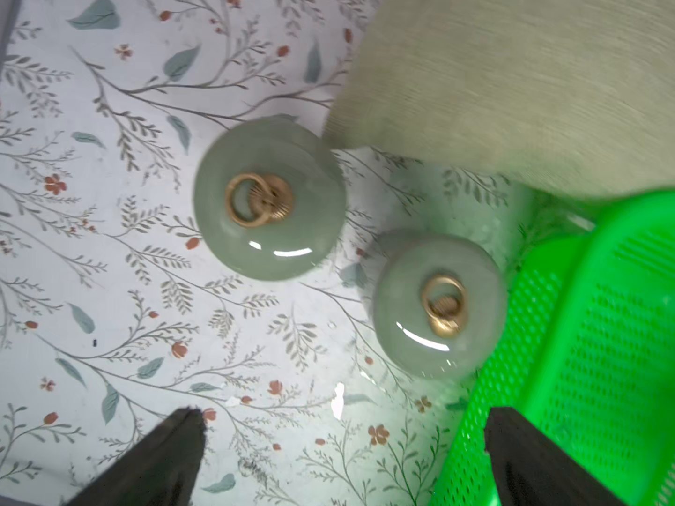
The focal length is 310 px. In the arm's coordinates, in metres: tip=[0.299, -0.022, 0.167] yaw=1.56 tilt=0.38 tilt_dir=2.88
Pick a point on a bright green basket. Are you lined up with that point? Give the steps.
Bright green basket: pixel (657, 357)
Where the gripper would land: (334, 291)
Error right in the picture: about 0.296 m
Error up in the picture: about -0.066 m
Picture right, in the arm's axes = (cos(yaw), sin(yaw)) = (cos(1.56), sin(1.56)) = (0.011, 1.000)
Picture up, in the arm's axes = (-sin(yaw), cos(yaw)) = (-1.000, 0.011)
Move = error right * picture right + error up * picture up = 0.296 * (0.011, 1.000) + (-0.066) * (-1.000, 0.011) = (0.069, 0.295) m
Goal = tip + move = (0.299, -0.022) + (0.069, 0.295) = (0.368, 0.273) m
Length of the move = sqrt(0.069^2 + 0.295^2) = 0.303 m
Lined up (within 0.02 m)? 0.303 >= 0.02, so no
